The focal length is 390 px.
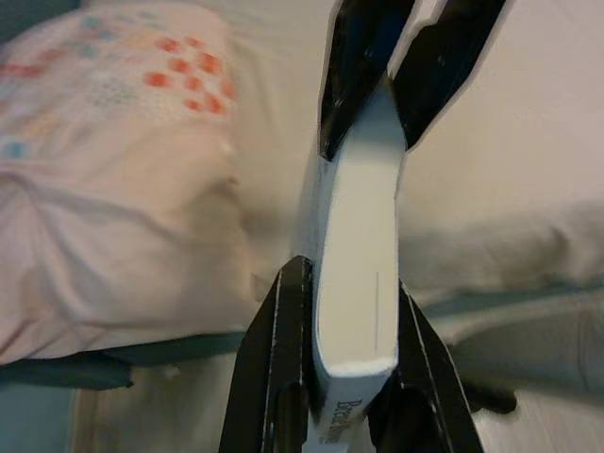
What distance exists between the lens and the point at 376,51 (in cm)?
10.2

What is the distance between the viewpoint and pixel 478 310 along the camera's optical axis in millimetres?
816

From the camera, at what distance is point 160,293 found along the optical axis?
43.1 cm

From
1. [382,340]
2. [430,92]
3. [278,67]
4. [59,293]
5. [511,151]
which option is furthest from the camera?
[278,67]

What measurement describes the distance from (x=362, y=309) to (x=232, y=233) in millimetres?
427

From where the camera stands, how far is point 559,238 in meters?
0.577

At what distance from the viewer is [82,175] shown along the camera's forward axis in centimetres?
44.3

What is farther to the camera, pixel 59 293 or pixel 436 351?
pixel 59 293

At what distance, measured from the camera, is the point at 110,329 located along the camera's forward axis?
0.466 meters

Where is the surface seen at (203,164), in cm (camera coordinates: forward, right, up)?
(49.4, -12.8, 7.8)

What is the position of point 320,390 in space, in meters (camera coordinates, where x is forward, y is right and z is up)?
(0.068, 0.003, -0.029)

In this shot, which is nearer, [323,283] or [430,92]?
[323,283]

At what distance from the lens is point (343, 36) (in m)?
0.103

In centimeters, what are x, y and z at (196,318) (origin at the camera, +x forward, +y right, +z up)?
(45.4, -12.5, -10.7)

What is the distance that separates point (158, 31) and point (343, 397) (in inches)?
26.12

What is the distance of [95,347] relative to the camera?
1.584 feet

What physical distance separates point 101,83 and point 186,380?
2.104 ft

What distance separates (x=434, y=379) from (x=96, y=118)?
527 millimetres

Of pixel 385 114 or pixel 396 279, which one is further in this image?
pixel 385 114

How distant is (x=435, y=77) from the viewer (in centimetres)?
10.8

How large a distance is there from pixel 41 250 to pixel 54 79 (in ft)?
0.802

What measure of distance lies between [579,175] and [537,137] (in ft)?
0.261

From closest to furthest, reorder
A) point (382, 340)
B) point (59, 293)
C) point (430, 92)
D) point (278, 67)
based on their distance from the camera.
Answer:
point (382, 340)
point (430, 92)
point (59, 293)
point (278, 67)
